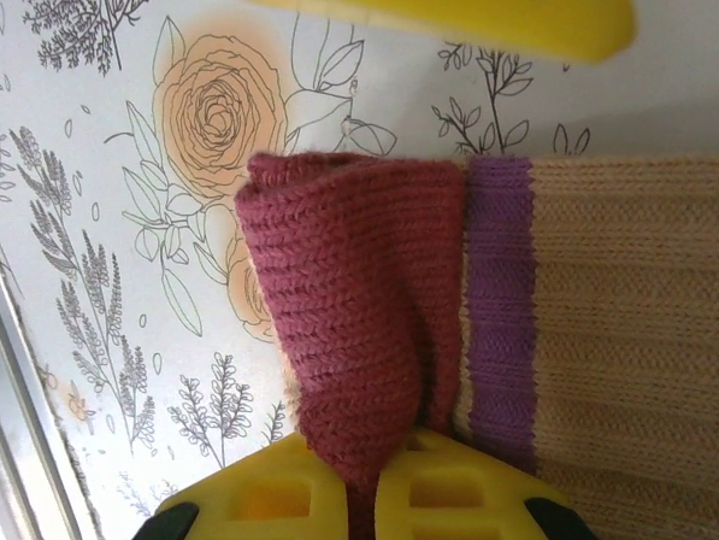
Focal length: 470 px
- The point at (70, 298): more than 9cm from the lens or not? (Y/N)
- Y
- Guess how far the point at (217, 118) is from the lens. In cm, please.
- Roughly 11.0cm from the viewpoint.
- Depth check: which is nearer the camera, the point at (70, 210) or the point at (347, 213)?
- The closer one is the point at (347, 213).
